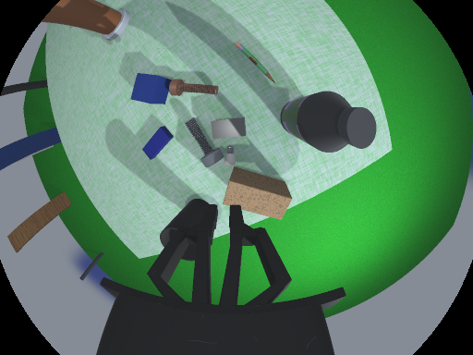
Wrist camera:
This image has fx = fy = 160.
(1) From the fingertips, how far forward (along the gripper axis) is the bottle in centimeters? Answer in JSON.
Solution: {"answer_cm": 1.1}
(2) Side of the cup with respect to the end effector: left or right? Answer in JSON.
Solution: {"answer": "left"}
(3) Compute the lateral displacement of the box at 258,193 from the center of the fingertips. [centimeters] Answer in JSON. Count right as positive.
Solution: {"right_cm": 4.4}
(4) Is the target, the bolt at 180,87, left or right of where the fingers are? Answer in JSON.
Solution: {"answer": "left"}
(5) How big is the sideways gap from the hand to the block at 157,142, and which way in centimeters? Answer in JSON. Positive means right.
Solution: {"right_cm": -13.7}
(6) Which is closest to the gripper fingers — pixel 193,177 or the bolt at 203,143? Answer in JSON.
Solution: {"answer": "bolt at 203,143"}
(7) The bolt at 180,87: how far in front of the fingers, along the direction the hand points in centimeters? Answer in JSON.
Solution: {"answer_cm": 15.5}
